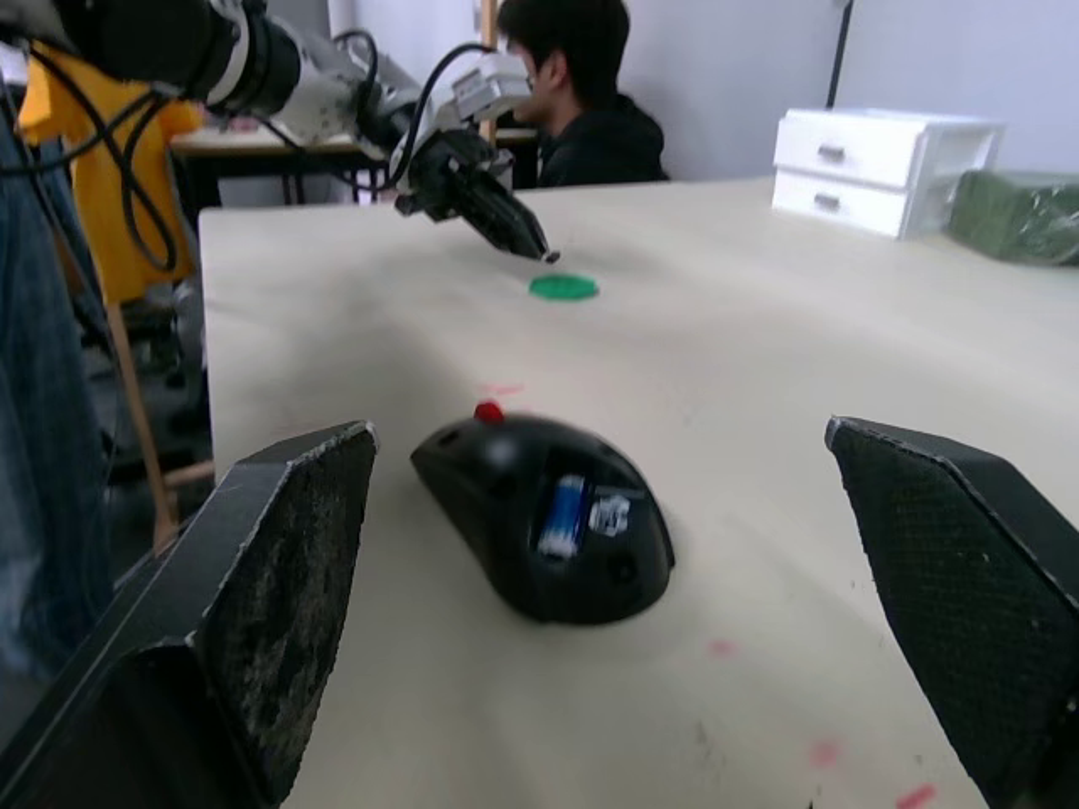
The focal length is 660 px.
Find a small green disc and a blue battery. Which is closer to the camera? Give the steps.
Small green disc: at (557, 287), depth ≈ 45.8 cm
Blue battery: at (560, 540), depth ≈ 19.0 cm
Depths: 19.0 < 45.8
Closer to the camera: blue battery
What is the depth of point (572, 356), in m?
0.363
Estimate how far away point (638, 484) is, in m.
0.211
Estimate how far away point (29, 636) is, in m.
0.724
